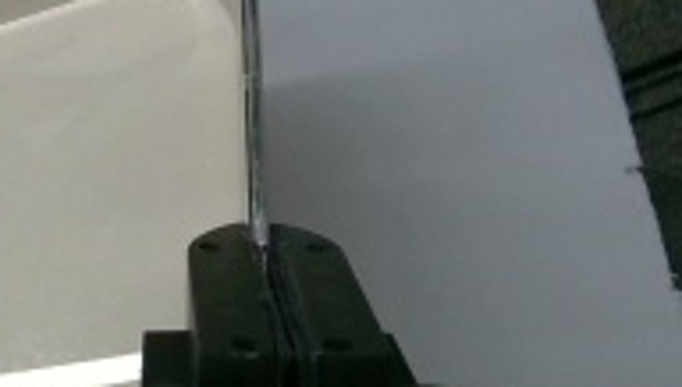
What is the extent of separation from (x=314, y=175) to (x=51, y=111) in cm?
5.6

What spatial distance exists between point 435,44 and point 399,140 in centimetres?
2.5

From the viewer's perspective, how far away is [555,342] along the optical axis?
0.14 metres

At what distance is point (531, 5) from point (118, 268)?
0.10m

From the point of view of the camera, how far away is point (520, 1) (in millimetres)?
176

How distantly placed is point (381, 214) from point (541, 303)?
0.110ft

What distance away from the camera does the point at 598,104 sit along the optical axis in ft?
0.53

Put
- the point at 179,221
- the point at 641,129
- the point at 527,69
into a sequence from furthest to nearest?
the point at 641,129 → the point at 527,69 → the point at 179,221

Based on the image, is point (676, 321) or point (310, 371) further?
point (676, 321)

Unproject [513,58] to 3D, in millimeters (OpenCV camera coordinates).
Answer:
(34, -27, 170)

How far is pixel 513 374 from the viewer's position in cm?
13.7

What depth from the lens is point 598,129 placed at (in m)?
0.16

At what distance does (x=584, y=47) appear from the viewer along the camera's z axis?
168mm

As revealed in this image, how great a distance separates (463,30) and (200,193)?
0.248ft

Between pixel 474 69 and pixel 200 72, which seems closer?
pixel 200 72

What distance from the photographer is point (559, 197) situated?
0.15 m

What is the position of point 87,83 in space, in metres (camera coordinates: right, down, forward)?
(-0.052, -0.023, 0.153)

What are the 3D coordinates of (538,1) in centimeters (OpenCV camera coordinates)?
(4.0, -4.0, 17.6)

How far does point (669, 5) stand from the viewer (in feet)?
3.07

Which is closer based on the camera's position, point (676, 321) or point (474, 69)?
point (676, 321)

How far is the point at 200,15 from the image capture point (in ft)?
0.51

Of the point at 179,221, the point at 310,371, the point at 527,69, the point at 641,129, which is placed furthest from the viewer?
the point at 641,129

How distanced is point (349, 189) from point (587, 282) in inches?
1.83
